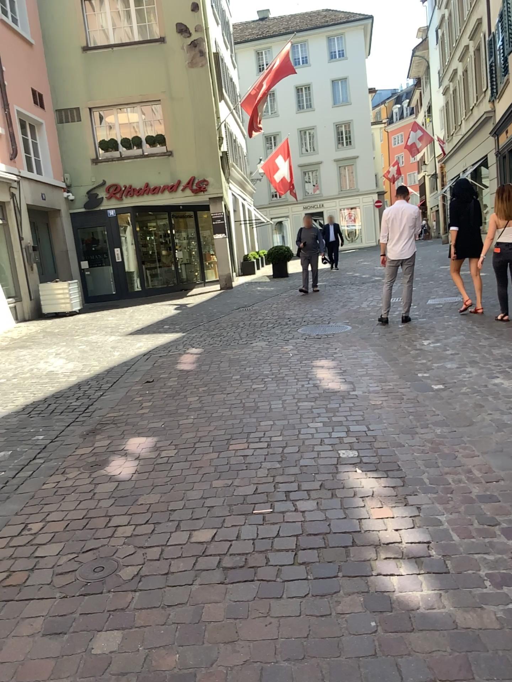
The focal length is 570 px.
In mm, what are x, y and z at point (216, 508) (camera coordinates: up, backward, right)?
(-827, -2779, -200)

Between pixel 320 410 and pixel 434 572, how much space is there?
210 cm

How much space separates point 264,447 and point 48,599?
63.8 inches

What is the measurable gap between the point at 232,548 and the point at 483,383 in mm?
2904

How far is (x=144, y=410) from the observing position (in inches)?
182

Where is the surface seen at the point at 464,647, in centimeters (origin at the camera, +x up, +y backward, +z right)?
(-93, -173, 63)

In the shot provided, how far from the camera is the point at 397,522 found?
98.2 inches

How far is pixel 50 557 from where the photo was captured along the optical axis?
251 cm

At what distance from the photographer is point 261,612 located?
1964 mm

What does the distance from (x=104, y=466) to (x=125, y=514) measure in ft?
2.45

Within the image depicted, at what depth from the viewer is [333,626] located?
1865 mm

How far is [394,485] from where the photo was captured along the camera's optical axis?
2.86 metres

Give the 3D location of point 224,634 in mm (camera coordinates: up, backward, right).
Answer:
(-971, -1878, -109)

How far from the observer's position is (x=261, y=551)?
7.71ft

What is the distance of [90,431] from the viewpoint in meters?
4.22

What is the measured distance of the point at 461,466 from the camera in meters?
3.05

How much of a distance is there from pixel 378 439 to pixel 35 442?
2.43 metres
